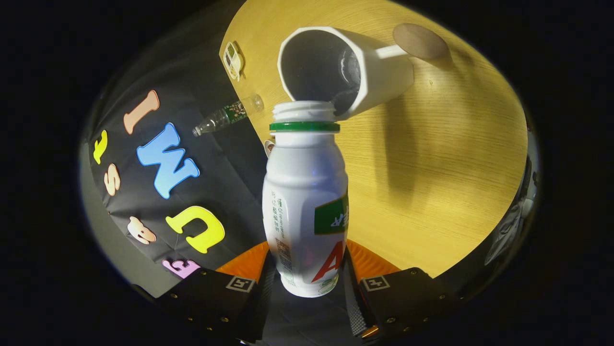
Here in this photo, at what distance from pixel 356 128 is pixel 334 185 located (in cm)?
16.5

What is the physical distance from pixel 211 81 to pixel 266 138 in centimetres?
59.6

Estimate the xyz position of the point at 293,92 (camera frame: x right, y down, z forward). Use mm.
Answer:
(-15, -79, 111)

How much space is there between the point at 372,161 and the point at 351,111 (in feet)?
0.517

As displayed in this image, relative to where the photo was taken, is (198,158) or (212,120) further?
(198,158)

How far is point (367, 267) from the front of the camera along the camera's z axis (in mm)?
82

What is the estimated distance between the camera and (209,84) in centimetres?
55.8

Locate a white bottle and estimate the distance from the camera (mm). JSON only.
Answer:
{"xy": [305, 202], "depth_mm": 74}

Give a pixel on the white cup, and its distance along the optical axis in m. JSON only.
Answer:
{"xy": [345, 67], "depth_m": 0.136}

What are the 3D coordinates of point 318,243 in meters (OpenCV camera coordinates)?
(0.004, 0.046, 0.082)

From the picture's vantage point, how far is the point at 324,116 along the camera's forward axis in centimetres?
7.6

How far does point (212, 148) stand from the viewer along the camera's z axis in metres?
0.652

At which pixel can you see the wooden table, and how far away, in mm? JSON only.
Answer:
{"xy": [431, 158], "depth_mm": 141}

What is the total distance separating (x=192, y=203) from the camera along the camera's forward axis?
2.026ft

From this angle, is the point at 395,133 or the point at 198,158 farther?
the point at 198,158

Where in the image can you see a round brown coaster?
(420,41)

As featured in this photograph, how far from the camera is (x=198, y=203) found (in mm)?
638

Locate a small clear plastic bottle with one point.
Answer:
(228,114)

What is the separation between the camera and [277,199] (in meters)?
0.078

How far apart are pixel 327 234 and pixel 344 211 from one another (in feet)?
0.060

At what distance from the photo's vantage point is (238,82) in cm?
41.0

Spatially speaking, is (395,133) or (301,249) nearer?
(301,249)
